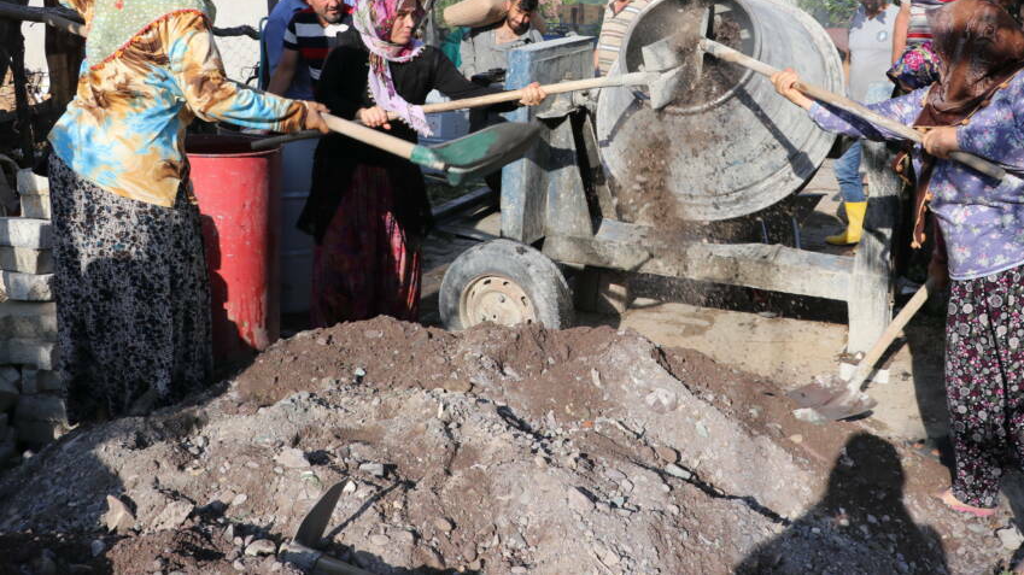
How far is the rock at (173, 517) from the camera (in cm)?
239.5
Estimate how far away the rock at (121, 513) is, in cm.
239.6
